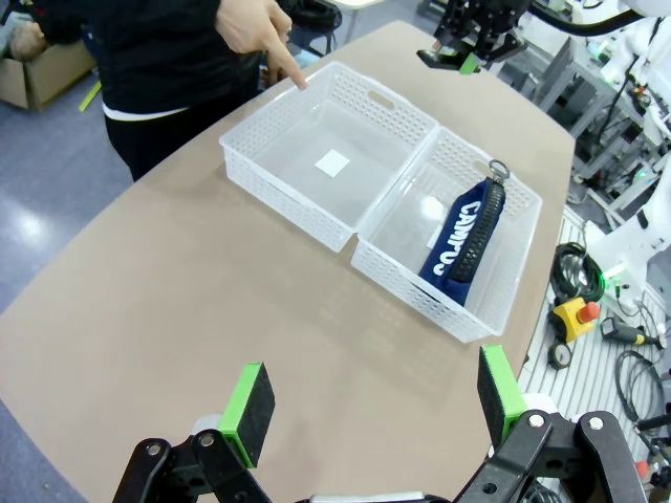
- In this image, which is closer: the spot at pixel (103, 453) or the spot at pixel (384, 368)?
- the spot at pixel (103, 453)
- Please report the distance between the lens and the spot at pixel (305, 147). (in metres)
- about 0.584m
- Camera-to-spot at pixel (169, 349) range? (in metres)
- about 0.393m
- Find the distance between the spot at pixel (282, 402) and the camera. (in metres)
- about 0.399m
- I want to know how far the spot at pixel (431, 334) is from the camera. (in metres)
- about 0.486m
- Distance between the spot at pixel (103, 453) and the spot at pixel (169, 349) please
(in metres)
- about 0.146m
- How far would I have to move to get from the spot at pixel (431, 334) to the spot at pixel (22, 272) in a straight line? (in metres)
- about 1.590m
